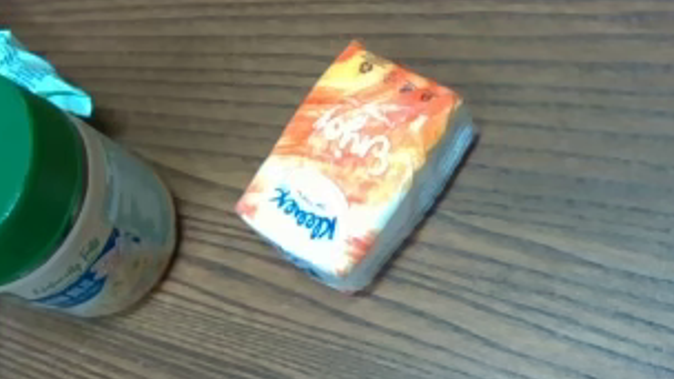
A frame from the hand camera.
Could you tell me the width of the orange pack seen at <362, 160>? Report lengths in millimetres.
about 56 mm

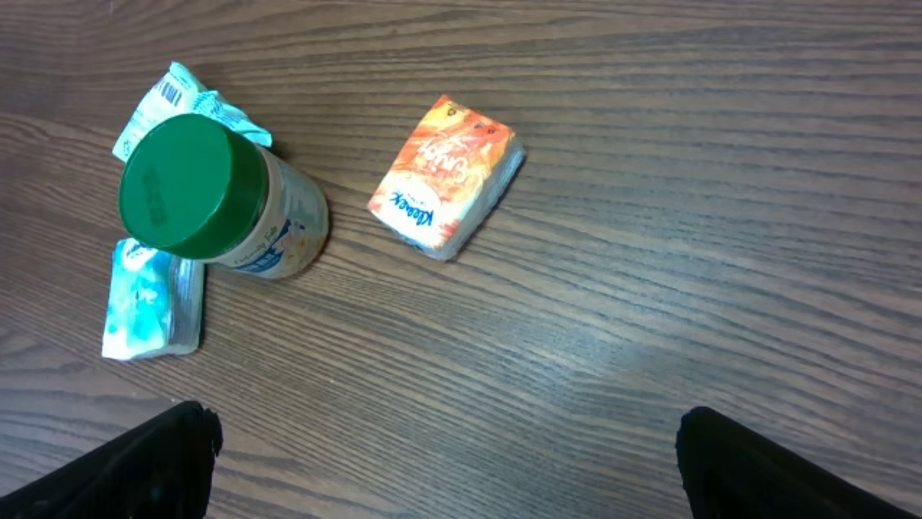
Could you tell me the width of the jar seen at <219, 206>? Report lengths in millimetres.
about 60 mm

